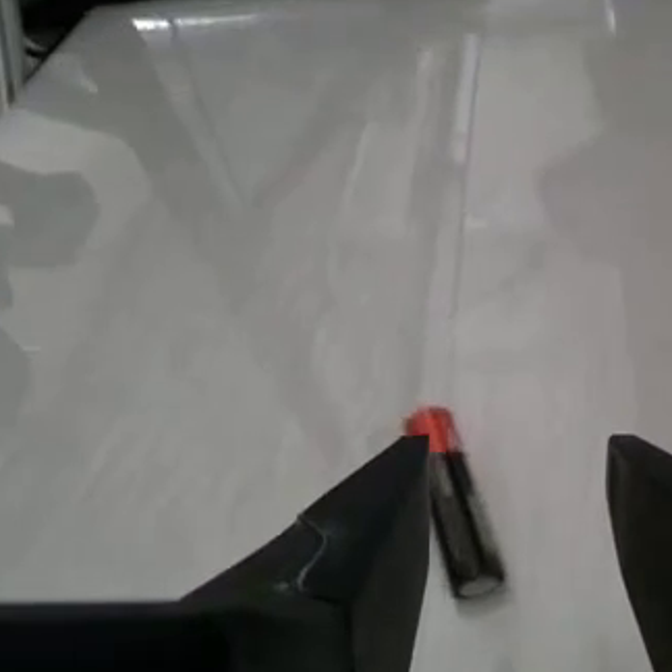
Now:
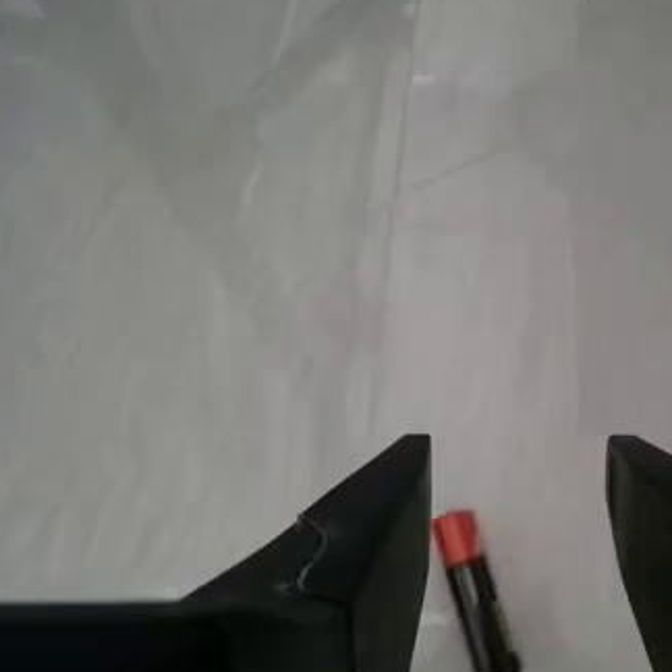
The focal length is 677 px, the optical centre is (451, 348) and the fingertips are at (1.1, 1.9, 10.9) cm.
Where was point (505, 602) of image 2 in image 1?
[486, 504]
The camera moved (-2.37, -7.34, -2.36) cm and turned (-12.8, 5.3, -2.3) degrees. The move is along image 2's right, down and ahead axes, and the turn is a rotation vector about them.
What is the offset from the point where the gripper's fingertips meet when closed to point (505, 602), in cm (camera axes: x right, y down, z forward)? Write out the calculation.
Same point in image 1: (486, 504)
Lens distortion: small
Without the rotation = (486, 504) rotated by (12.8, -5.3, 2.3) degrees = (420, 350)
Disparity in y = 350 - 602 = -252 px
Pixels from centre = 350 - 348 = 2 px
Depth = (focal length * move down - pixels from centre * move ahead) / disparity = (677 * (-7.34) - 2 * (-2.36)) / (-252) = (-4969.18 - (-4.72)) / (-252) = -4964.46 / (-252) = 19.7 cm
Right of the camera = (x - centre x) * depth / focal length = (505 - 451) * 19.7 / 677 = 1.6 cm
Down from the camera = (y - centre y) * depth / focal length = (602 - 348) * 19.7 / 677 = 7.4 cm
From the fingertips = (right, down, depth) - fingertips = (1.6, 7.4, 19.7) - (1.1, 1.9, 10.9) = (0.5, 5.5, 8.8) cm
Would closing now pinch that exact spot? no
